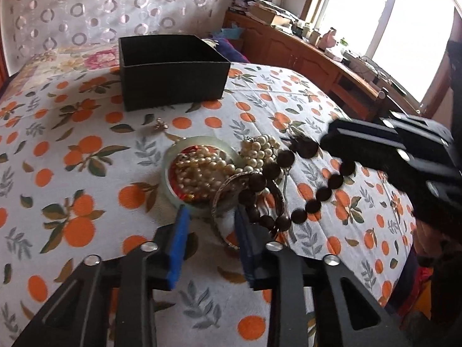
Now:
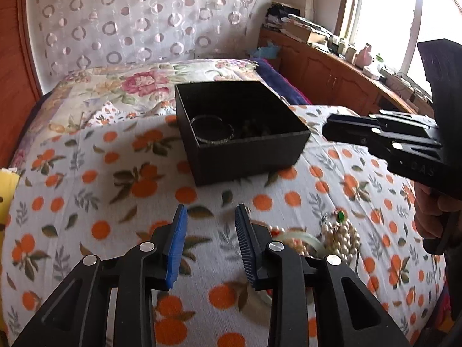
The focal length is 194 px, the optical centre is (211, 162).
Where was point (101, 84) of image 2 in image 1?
[65, 62]
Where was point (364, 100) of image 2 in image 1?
[324, 79]
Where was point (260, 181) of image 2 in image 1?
[183, 108]
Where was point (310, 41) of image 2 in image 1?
[273, 24]
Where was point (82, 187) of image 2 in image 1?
[34, 122]
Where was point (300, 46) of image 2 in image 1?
[264, 28]
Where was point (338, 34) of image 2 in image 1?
[304, 19]
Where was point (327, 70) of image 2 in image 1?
[289, 50]
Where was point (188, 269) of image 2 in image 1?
[103, 171]
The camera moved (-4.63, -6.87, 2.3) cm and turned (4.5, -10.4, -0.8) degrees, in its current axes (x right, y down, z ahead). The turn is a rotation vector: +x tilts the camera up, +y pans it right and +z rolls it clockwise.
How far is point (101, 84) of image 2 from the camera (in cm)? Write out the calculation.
Same point in image 1: (65, 62)
Lens distortion: too large to triangulate
Depth ≈ 91.0 cm
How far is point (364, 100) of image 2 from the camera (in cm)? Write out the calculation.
Same point in image 1: (324, 79)
Lens distortion: too large to triangulate
Depth ≈ 97.3 cm
